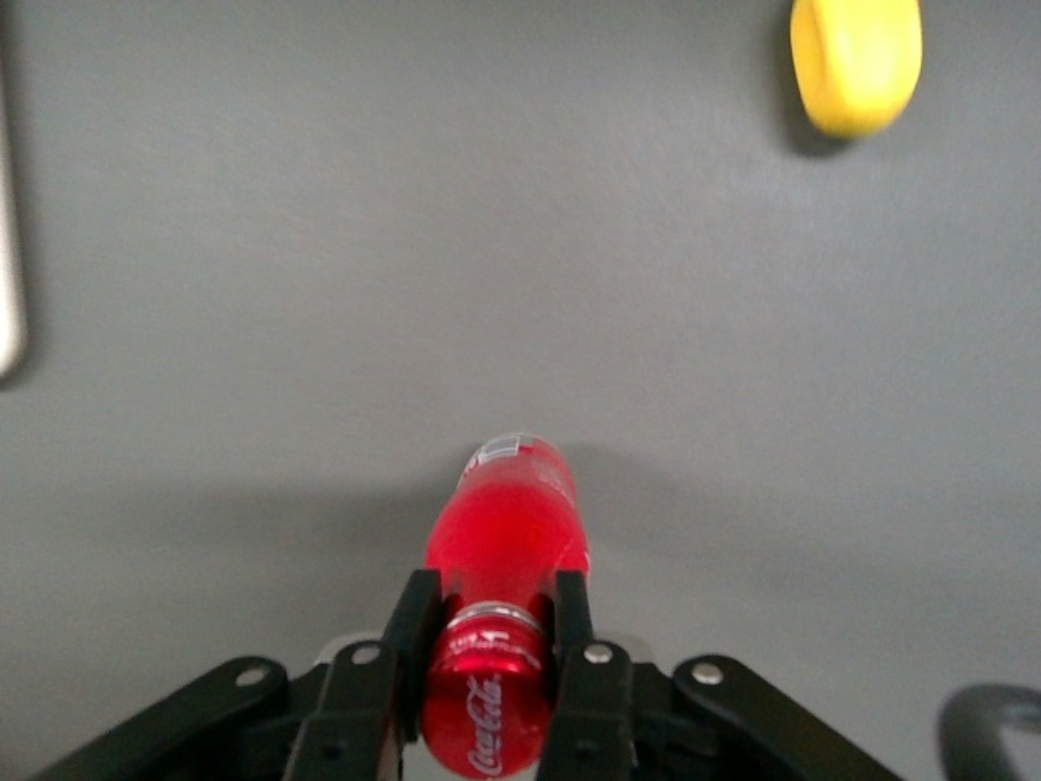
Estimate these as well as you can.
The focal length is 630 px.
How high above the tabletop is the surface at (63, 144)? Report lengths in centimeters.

0.0 centimeters

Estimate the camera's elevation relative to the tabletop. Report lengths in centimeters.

34.1 centimeters

